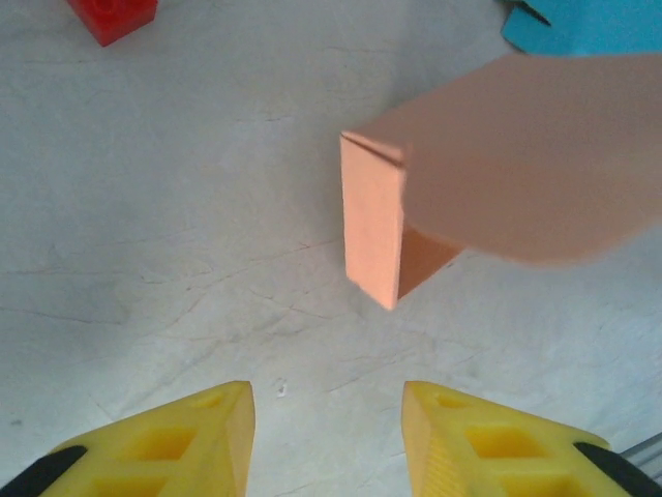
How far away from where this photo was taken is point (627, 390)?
1.542 feet

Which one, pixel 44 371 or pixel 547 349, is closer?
pixel 44 371

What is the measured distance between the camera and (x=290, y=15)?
0.800ft

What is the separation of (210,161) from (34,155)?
0.082 m

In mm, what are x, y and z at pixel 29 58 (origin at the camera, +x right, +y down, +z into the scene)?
(-137, -88, 186)

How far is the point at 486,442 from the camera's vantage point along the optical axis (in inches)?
2.84

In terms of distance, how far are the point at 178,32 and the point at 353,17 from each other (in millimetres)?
115

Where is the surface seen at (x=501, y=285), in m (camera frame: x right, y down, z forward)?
(0.153, 0.031, 0.351)

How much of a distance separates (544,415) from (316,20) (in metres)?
0.403

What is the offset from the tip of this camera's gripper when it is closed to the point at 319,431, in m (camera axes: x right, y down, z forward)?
(-0.005, 0.087, 0.180)

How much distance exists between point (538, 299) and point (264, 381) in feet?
0.887

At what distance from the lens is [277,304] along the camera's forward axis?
0.253m

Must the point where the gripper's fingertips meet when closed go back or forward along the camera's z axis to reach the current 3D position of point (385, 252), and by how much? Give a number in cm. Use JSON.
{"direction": "forward", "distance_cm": 12.0}

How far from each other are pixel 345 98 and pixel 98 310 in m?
0.193

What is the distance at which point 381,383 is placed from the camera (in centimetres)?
29.5

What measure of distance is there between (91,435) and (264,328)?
18.4cm

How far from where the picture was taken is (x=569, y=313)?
0.403 meters

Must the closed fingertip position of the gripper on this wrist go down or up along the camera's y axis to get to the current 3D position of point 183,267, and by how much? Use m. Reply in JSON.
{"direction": "up", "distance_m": 0.025}

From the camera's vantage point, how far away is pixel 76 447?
6.4 centimetres

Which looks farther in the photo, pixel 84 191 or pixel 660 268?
pixel 660 268

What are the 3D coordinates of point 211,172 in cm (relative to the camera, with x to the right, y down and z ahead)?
(-6.4, -4.4, 22.8)

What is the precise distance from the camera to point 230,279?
0.778 feet

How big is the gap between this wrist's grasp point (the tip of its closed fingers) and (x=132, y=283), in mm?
158

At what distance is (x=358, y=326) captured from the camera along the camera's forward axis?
282mm

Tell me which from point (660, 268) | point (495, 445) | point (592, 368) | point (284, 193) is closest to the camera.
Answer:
point (495, 445)

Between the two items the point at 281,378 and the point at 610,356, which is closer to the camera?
the point at 281,378

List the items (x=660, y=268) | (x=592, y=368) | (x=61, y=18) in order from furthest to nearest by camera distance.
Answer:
(x=660, y=268), (x=592, y=368), (x=61, y=18)
